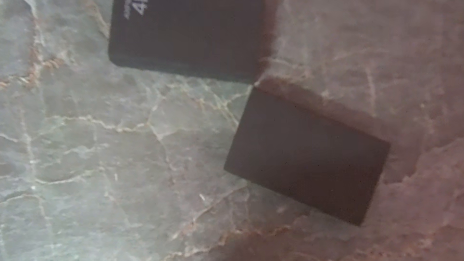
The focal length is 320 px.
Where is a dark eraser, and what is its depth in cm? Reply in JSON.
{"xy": [313, 159], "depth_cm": 9.6}
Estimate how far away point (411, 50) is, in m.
0.104
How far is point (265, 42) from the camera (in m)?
0.105
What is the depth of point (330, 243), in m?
0.106
